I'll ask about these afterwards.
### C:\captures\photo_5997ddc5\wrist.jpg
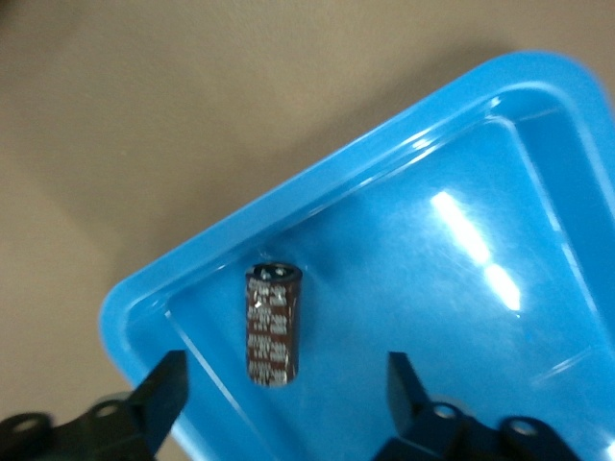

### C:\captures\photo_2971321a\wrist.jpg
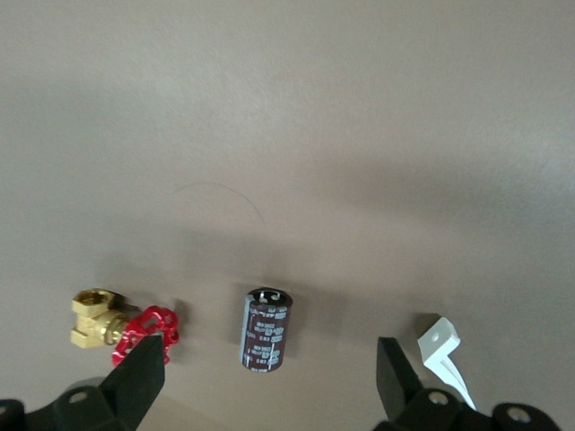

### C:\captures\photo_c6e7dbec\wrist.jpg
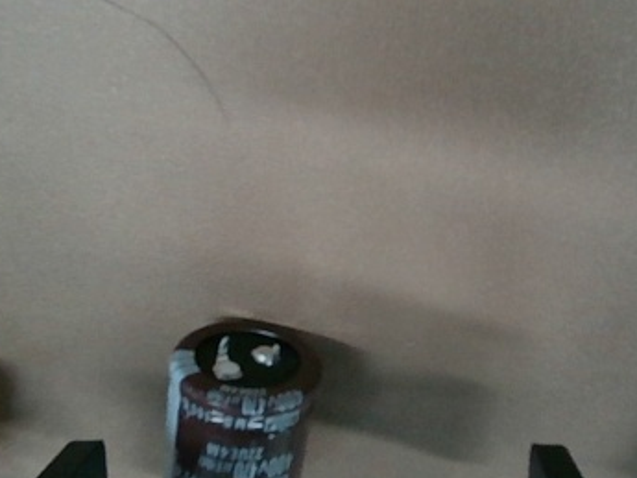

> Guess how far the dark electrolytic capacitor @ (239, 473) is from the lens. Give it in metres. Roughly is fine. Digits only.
0.14
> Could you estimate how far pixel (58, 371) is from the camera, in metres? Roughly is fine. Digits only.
0.17
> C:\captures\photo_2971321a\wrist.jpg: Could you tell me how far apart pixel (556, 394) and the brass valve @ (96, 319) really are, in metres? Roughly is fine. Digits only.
0.31
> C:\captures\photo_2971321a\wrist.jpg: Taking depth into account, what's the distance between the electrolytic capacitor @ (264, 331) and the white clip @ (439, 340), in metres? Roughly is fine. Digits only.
0.11
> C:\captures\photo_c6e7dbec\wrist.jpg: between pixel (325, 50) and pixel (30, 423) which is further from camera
pixel (30, 423)
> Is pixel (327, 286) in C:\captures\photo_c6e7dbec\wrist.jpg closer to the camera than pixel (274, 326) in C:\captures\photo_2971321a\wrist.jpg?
yes
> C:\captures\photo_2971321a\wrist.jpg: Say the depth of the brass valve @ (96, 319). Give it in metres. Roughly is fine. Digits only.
0.25
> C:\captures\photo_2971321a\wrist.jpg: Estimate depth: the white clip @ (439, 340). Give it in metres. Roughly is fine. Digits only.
0.21
